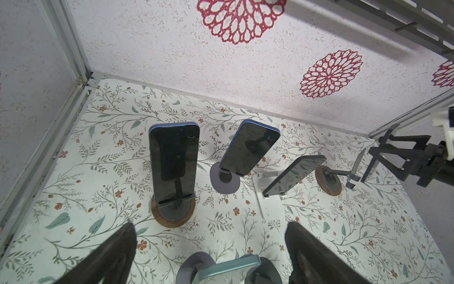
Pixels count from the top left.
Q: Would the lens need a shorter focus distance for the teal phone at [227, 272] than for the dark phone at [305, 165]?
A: Yes.
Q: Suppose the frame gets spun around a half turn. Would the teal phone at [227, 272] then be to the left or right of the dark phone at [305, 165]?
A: Right.
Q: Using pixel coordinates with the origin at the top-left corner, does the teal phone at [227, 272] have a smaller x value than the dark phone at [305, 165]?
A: Yes.
